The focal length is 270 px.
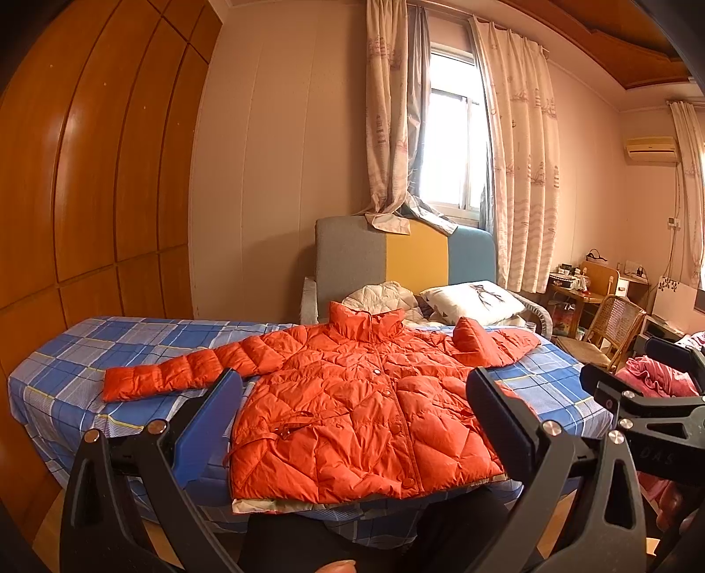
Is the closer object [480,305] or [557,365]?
[557,365]

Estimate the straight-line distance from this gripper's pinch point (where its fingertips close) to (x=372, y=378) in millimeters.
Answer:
435

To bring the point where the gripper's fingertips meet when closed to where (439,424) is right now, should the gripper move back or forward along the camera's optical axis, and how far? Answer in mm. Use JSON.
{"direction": "forward", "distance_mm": 243}

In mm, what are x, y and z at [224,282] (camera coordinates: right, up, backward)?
(-909, 83, -1751)

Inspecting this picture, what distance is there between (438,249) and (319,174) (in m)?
0.896

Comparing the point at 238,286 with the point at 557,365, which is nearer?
the point at 557,365

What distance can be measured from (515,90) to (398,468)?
2.360m

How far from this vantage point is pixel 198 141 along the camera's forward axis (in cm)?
148.4

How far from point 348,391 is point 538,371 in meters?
0.549

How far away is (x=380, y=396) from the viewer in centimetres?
47.1

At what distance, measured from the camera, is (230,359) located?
1.788ft

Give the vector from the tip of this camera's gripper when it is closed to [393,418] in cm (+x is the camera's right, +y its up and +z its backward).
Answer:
(6.7, -17.0, -27.7)

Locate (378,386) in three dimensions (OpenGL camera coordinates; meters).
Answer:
(0.051, -0.180, -0.508)

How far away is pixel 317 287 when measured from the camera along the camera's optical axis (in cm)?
145.6

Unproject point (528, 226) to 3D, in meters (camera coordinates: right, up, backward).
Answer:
(1.272, 0.491, -1.611)

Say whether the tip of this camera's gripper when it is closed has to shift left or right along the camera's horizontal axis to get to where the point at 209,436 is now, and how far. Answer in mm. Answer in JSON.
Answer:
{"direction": "left", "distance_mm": 50}

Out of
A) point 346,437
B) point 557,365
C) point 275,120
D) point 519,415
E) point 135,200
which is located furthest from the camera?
point 275,120

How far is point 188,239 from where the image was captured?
1643 mm

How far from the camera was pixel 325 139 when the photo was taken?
61.98 inches

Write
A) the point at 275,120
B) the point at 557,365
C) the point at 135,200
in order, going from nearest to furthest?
the point at 557,365, the point at 135,200, the point at 275,120

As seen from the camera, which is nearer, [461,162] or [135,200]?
[135,200]

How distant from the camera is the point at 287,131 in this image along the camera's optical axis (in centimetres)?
154.0

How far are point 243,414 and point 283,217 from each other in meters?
1.504

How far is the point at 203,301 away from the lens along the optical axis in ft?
5.811

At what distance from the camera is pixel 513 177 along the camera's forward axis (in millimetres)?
1503

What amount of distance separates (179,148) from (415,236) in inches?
64.31

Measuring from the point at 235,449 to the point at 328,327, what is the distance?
0.456m
